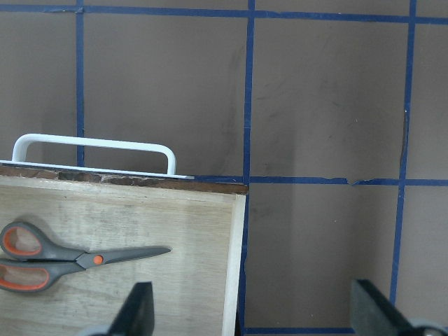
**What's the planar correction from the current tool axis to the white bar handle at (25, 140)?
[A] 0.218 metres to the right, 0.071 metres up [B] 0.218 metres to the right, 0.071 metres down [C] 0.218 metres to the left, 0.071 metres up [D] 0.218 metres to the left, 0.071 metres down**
[C]

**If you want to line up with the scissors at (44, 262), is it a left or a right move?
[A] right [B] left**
[B]

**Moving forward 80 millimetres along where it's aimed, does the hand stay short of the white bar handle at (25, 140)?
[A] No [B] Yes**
[B]

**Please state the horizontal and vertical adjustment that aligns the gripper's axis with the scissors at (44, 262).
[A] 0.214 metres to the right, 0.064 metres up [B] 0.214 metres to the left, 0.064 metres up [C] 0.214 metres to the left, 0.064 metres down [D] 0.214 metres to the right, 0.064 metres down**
[C]

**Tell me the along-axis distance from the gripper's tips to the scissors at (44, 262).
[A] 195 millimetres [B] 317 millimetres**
[A]

